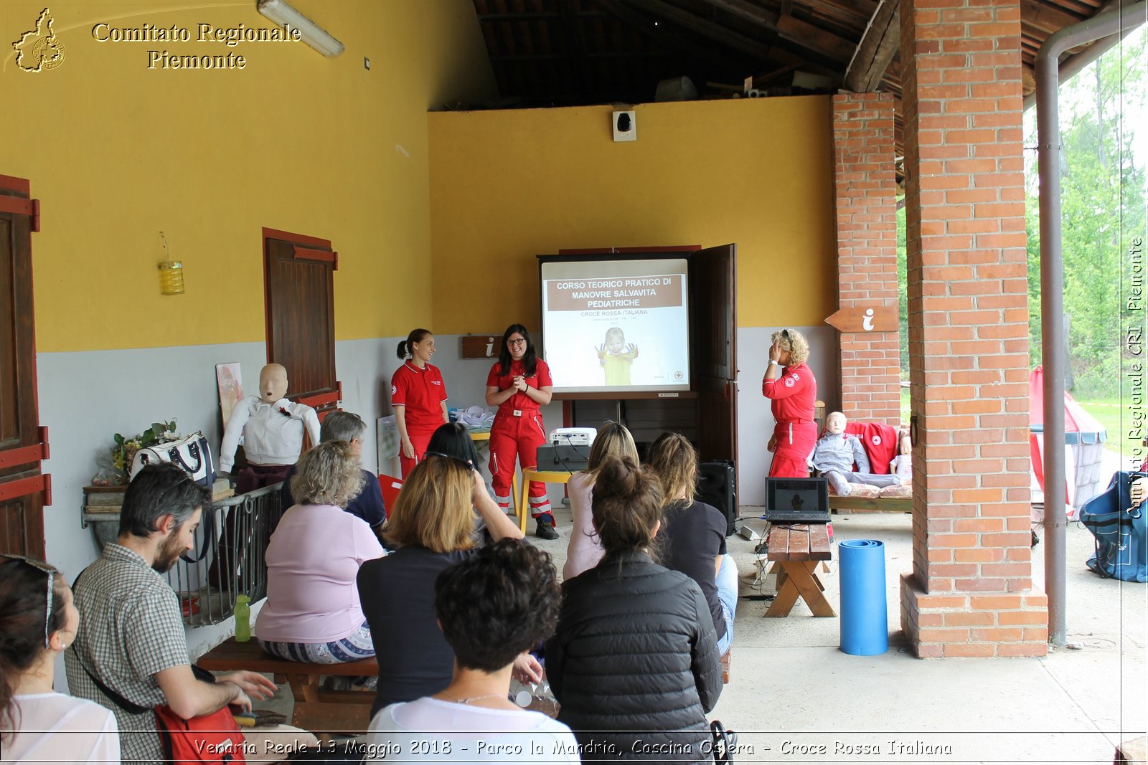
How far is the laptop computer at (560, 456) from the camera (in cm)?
703.9
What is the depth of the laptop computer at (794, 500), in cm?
538.3
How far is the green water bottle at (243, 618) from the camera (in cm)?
335.5
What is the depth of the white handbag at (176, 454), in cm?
442.6
